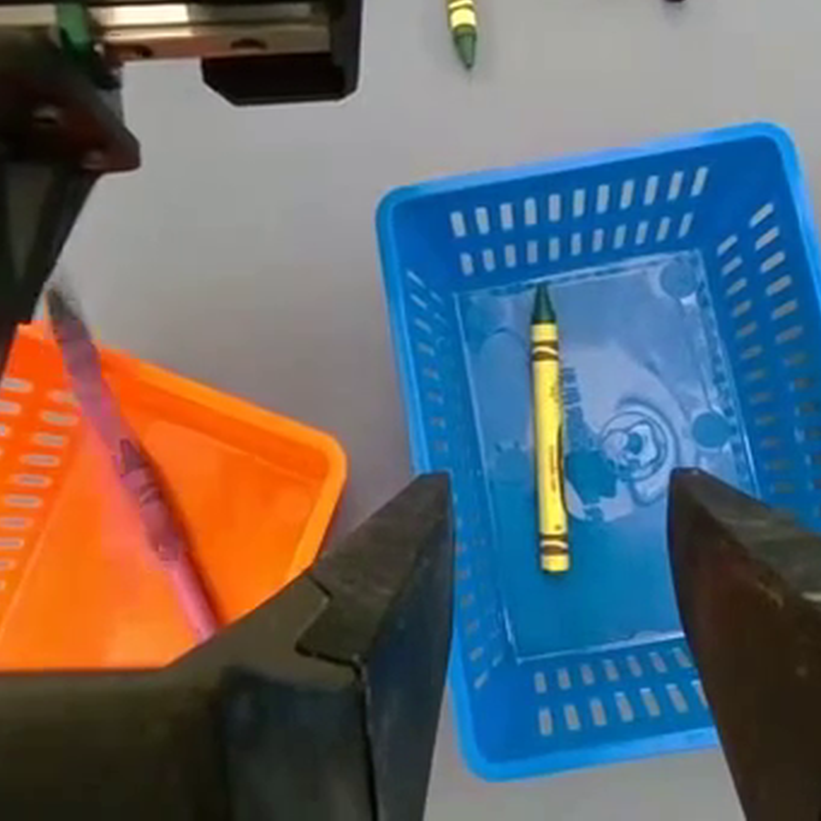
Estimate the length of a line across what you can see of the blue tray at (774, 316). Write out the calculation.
True size: about 15.1 cm
Edge pixels: (588, 156), (695, 748)
Apparent size = sqrt((695 - 588)^2 + (748 - 156)^2) = 602 px
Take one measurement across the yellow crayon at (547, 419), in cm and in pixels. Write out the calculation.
True size: about 9.1 cm
Edge pixels: (541, 285), (555, 573)
Apparent size = sqrt((555 - 541)^2 + (573 - 285)^2) = 288 px
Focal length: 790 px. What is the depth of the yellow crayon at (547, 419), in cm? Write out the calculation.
Depth = focal length * true size / apparent size = 790 * 9.1 / 288 = 25.0 cm
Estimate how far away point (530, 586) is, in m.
0.25
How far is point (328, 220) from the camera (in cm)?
27.0
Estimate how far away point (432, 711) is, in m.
0.09
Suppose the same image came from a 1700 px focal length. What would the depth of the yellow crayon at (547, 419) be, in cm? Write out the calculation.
Depth = focal length * true size / apparent size = 1700 * 9.1 / 288 = 53.7 cm
